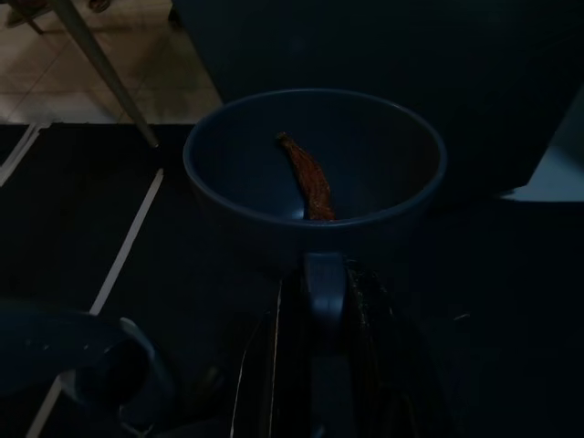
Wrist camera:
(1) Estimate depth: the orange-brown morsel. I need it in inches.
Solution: Close to 6.7 inches.
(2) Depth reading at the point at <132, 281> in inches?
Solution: About 36.5 inches from the camera.
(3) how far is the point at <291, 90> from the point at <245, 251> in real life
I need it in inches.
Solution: Approximately 3.3 inches.
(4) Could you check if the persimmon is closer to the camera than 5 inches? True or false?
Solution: I can't tell, because I don't see any persimmon.
